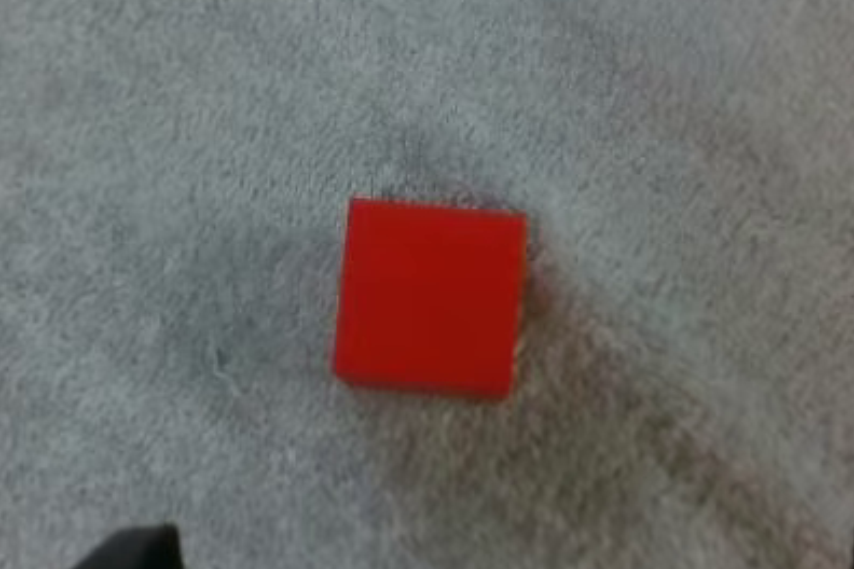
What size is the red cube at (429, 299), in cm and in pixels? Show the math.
Physical span ≈ 4.0 cm
Opposite edges: (420, 389), (439, 208)
Apparent span = √((439 - 420)² + (389 - 208)²) = 182 px
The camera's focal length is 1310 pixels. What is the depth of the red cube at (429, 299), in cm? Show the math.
Depth = focal length × physical span / apparent span = 1310 × 4.0 / 182 = 28.8 cm
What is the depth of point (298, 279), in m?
0.322
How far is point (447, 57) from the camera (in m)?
0.331
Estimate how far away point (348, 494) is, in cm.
31.5
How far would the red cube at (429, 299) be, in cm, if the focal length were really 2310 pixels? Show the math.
Depth = focal length × physical span / apparent span = 2310 × 4.0 / 182 = 50.8 cm
